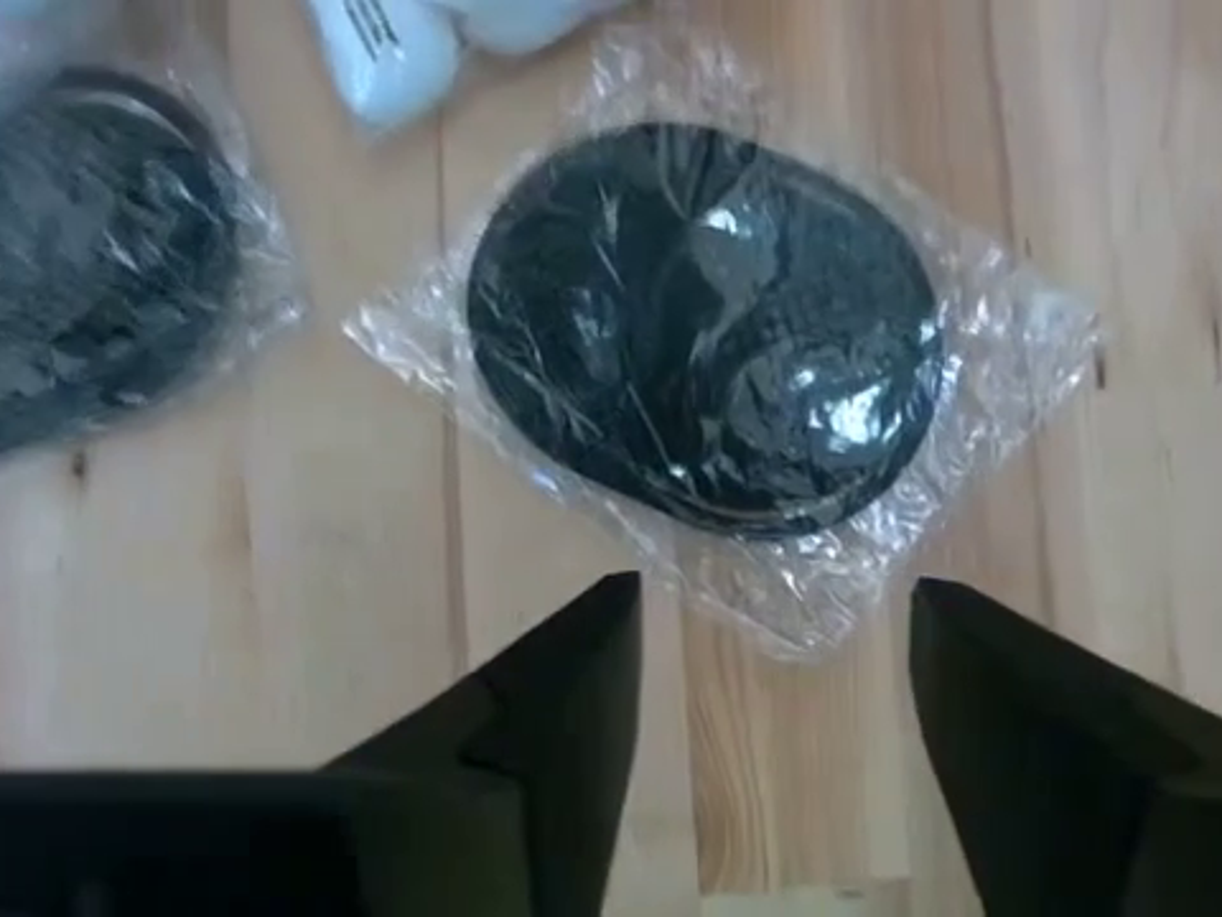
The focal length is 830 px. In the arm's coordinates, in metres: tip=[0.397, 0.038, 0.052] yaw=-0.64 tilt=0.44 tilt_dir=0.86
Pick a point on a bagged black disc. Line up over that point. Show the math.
Bagged black disc: pixel (703, 324)
Going straight down, the gripper lands at: (738, 578)
Offset right in the picture: about -0.008 m
Offset up in the picture: about 0.051 m
Picture right, in the arm's axes = (cos(yaw), sin(yaw)) = (cos(-0.64), sin(-0.64)) = (0.802, -0.597)
Picture up, in the arm's axes = (-sin(yaw), cos(yaw)) = (0.597, 0.802)
Move = offset right * picture right + offset up * picture up = -0.008 * (0.802, -0.597) + 0.051 * (0.597, 0.802) = (0.024, 0.046) m
Target = tip + move = (0.397, 0.038) + (0.024, 0.046) = (0.421, 0.084) m
Length of the move = sqrt(0.024^2 + 0.046^2) = 0.052 m
Lined up before moving (within 0.02 m)? 0.052 >= 0.02, so no
